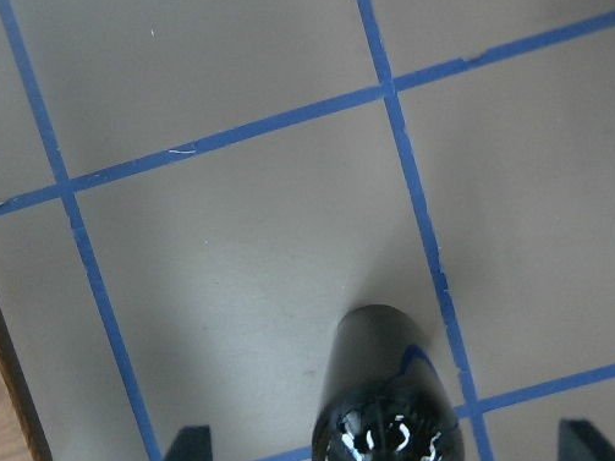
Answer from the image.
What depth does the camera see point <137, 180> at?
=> The camera is 41.7 centimeters from point <137, 180>.
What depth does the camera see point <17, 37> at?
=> The camera is 41.2 centimeters from point <17, 37>.
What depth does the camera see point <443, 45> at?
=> The camera is 38.6 centimeters from point <443, 45>.
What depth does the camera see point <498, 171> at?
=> The camera is 39.3 centimeters from point <498, 171>.
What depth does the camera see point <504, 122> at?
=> The camera is 38.9 centimeters from point <504, 122>.
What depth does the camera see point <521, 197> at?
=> The camera is 39.4 centimeters from point <521, 197>.
